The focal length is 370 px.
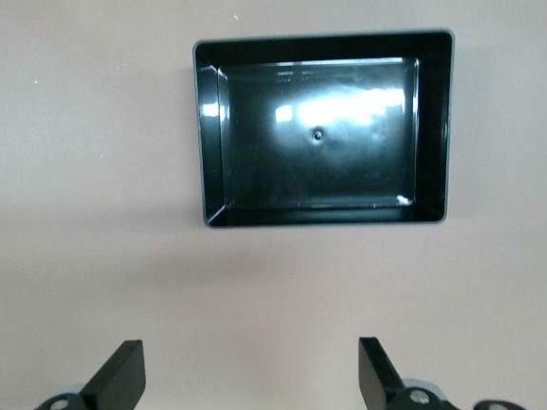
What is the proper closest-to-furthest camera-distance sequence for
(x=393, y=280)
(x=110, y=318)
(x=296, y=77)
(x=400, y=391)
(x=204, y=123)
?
(x=400, y=391)
(x=204, y=123)
(x=296, y=77)
(x=393, y=280)
(x=110, y=318)

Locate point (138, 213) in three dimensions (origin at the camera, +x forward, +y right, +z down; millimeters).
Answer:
(595, -220, 14)

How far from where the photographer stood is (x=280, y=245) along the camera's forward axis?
588mm

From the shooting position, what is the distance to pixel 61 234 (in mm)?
609

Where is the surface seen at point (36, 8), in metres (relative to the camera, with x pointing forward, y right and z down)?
(0.555, -0.358, -0.296)

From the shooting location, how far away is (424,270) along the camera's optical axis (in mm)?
578

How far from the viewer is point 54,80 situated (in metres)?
0.57

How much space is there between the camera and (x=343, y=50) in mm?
505

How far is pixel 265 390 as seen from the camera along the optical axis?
629 mm

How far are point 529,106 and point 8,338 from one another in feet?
3.08

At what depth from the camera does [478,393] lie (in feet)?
1.98

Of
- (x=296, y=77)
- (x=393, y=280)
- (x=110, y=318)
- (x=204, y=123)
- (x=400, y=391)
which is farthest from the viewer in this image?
(x=110, y=318)

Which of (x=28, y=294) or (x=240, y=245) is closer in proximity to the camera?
(x=240, y=245)

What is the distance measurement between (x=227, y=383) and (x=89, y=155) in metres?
0.45

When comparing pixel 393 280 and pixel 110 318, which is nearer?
pixel 393 280

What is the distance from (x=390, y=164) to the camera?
55.6cm

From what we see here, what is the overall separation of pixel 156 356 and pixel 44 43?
1.766 ft

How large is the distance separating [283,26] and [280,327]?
47.3 centimetres

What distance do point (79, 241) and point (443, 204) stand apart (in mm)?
569

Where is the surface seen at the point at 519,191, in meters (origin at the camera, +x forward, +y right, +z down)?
(0.549, 0.374, -0.020)

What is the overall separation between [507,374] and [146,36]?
79.3cm

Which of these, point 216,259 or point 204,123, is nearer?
point 204,123

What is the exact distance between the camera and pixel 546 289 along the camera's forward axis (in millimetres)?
569
